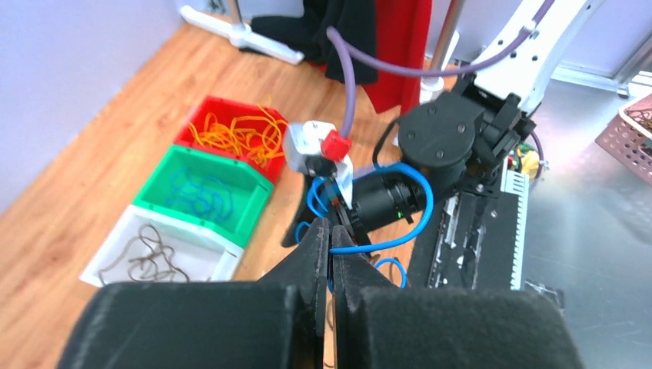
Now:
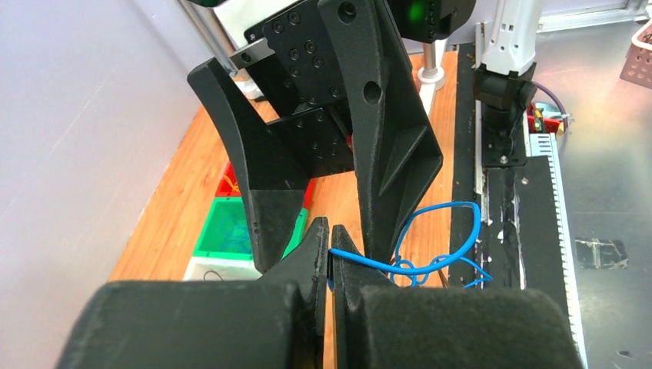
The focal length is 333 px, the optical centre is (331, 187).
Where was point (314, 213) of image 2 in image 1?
[279, 191]
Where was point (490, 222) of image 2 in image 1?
[453, 245]
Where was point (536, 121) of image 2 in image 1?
[514, 159]
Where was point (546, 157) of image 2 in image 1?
[517, 196]
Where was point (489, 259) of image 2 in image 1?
[444, 281]
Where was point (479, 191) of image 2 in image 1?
[450, 211]
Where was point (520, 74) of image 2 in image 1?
[528, 114]
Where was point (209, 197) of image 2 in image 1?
[163, 142]
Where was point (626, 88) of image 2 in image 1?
[597, 153]
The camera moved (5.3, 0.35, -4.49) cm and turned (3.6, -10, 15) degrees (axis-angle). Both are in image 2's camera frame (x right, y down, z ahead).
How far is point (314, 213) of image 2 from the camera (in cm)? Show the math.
In image 1: (279, 191)
Lens distortion: small
Corrected for the turn = (279, 191) rotated by (-3.6, 10, -15) degrees = (342, 217)
Parallax in x = 342 − 314 = 28 px
Pixels from centre = 342 − 331 = 11 px
Depth = (focal length × move right − pixels from centre × move ahead) / parallax = (333 × 5.3 − 11 × (-4.49)) / 28 = (1764.9 − (-49.39)) / 28 = 1814.29 / 28 = 64.8 cm
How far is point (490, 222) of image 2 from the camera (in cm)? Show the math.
In image 1: (453, 245)
Lens distortion: small
Corrected for the turn = (453, 245) rotated by (-3.6, 10, -15) degrees = (541, 228)
Parallax in x = 541 − 490 = 51 px
Pixels from centre = 541 − 331 = 210 px
Depth = (focal length × move right − pixels from centre × move ahead) / parallax = (333 × 5.3 − 210 × (-4.49)) / 51 = (1764.9 − (-942.9)) / 51 = 2707.8 / 51 = 53.1 cm
